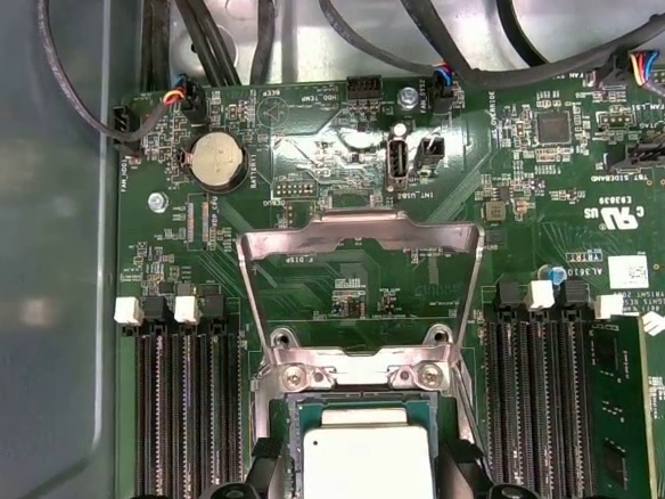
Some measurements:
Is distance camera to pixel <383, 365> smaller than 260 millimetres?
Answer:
yes
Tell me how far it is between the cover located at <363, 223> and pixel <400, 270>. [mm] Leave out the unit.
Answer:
22
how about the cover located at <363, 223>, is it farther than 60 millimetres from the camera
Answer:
yes
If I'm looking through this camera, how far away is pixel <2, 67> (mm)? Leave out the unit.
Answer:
121
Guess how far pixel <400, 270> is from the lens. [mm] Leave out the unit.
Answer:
162
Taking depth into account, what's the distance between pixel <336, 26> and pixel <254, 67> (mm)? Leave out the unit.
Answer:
38
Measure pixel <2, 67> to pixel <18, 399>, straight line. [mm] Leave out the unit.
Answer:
90
